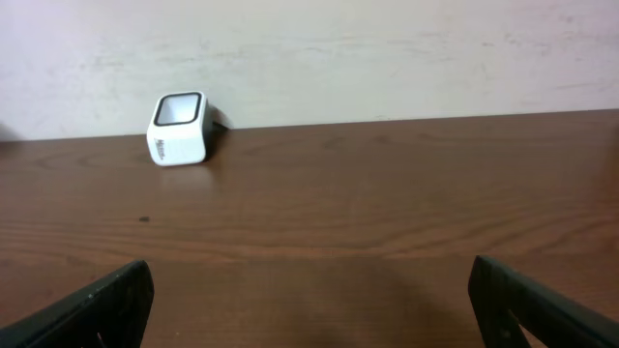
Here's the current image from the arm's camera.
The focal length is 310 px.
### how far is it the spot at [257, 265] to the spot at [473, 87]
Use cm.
49.3 centimeters

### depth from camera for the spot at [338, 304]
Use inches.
10.7 inches

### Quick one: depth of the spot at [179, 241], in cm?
36.0 centimeters

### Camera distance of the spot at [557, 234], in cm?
32.0 centimeters

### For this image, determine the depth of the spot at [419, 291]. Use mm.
277 millimeters

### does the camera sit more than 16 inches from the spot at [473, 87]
yes

